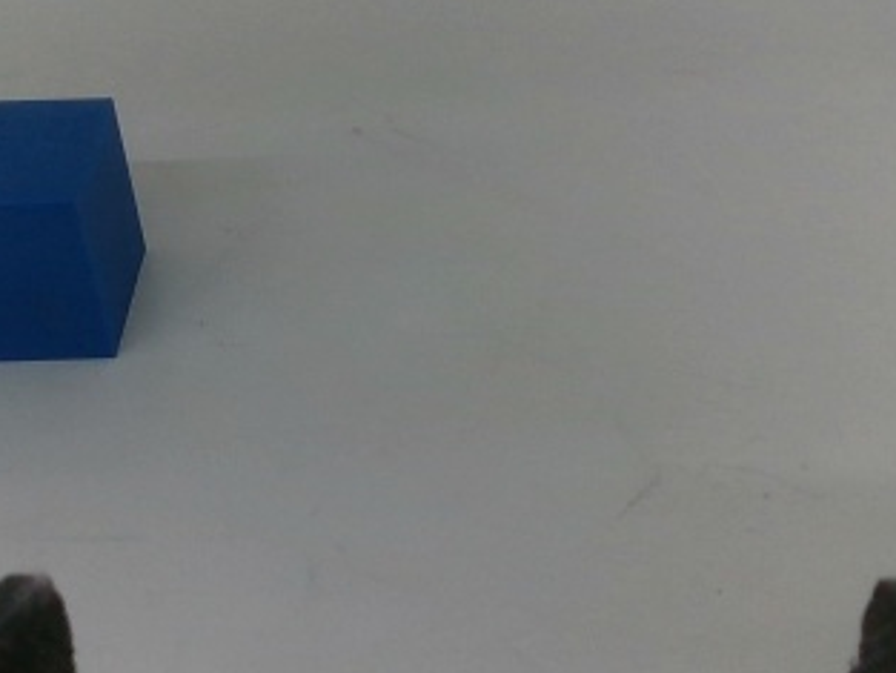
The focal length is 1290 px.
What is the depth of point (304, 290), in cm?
37.0
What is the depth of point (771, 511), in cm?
29.9
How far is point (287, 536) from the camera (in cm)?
30.1
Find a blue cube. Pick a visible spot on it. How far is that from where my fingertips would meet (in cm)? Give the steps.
Where the fingertips would meet: at (470, 660), depth ≈ 11.9 cm
Blue cube: at (4, 230), depth ≈ 32.1 cm
Ahead = object depth - fingertip depth = 32.1 - 11.9 = 20.2 cm
Right of the fingertips ≈ -10.4 cm
Down from the fingertips ≈ -5.3 cm
Total distance = √(ahead² + right² + down²) = √(20.2² + (-10.4)² + (-5.3)²) = 23.3 cm
